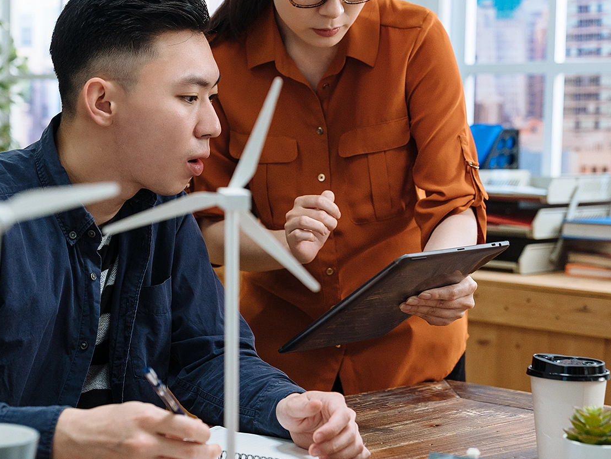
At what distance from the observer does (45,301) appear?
129cm

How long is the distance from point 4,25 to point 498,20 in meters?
2.06

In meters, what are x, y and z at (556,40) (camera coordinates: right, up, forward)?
(0.80, 0.61, 3.17)

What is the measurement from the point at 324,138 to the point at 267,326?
37 centimetres

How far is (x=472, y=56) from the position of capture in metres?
3.33

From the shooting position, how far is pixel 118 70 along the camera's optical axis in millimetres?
1377

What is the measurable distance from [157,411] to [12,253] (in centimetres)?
36

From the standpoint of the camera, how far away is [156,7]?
1.38 metres

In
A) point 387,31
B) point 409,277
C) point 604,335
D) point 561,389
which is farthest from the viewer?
point 604,335

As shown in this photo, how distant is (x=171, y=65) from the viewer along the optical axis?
139cm

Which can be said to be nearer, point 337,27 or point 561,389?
point 561,389

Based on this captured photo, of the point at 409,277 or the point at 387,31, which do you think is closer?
the point at 409,277

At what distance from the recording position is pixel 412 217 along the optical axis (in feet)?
6.04

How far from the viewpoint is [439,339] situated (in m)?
1.81

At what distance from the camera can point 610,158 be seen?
311 cm

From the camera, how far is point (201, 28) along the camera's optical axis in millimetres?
1449

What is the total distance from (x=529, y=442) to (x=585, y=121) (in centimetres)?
201

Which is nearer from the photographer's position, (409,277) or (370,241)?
(409,277)

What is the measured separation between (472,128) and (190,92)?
1.83 m

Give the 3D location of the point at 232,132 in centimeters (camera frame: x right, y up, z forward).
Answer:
(-14, 18, 178)

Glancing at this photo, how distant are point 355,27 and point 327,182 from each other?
11.4 inches

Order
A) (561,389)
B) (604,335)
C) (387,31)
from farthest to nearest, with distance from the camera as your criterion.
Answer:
1. (604,335)
2. (387,31)
3. (561,389)

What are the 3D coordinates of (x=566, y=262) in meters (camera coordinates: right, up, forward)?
(0.77, -0.10, 2.93)
